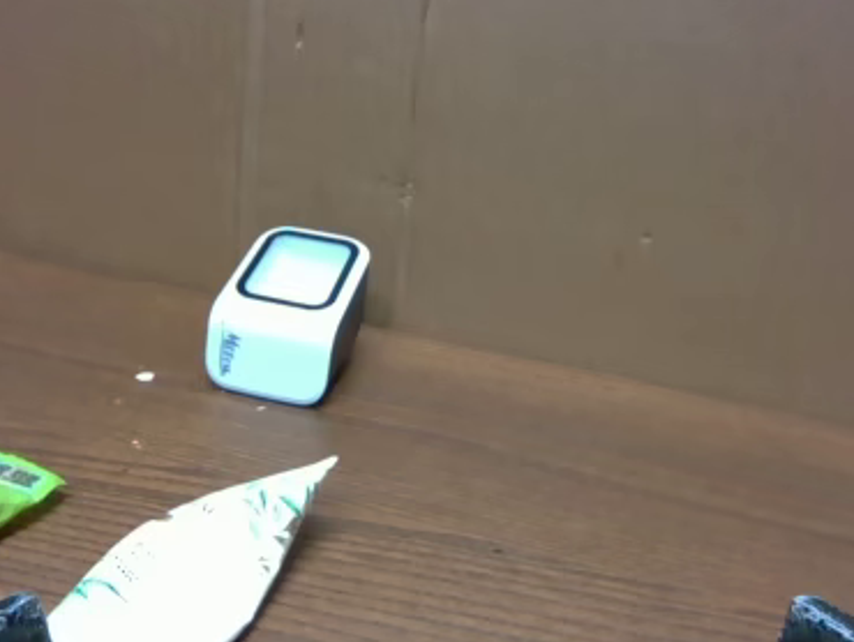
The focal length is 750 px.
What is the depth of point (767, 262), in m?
0.57
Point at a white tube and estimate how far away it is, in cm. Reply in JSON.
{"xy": [151, 617], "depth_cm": 28.9}
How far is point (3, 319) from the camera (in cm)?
59.1
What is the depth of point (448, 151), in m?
0.60
